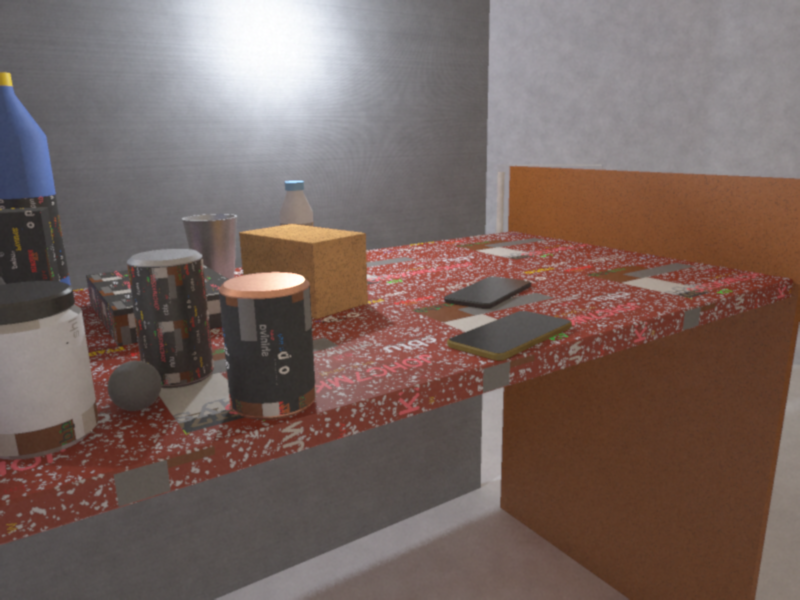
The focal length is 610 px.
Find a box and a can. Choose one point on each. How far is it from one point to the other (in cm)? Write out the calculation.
Box: at (313, 260), depth ≈ 76.0 cm
Can: at (172, 315), depth ≈ 55.2 cm
Gap across the image ≈ 11.7 cm
Depth gap = 76.0 − 55.2 = 20.8 cm
Distance = √(gap across the image² + depth gap²) = √(11.7² + 20.8²) = 23.9 cm
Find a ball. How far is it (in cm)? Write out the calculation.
Location: (134, 385)
Edge pixels: (134, 361), (134, 410)
Apparent size = 410 − 361 = 49 px
Actual size ≈ 4.1 cm
Distance from the camera = focal length × actual size ÷ apparent size = 610 × 4.1 ÷ 49 = 51.0 cm
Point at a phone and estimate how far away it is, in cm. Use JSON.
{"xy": [487, 292], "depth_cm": 86.2}
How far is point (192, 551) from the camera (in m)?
1.288
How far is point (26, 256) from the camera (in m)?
0.623
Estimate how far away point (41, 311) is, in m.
0.434
